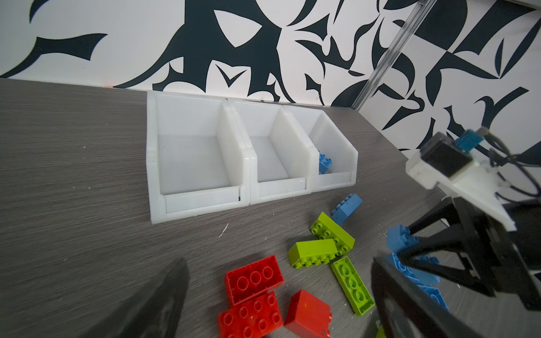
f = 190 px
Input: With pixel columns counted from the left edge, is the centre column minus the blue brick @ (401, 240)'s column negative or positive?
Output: Negative.
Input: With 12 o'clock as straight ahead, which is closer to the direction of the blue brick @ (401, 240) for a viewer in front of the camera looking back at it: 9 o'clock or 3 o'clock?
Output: 9 o'clock.
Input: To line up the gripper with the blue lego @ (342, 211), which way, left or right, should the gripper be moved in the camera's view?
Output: Right.
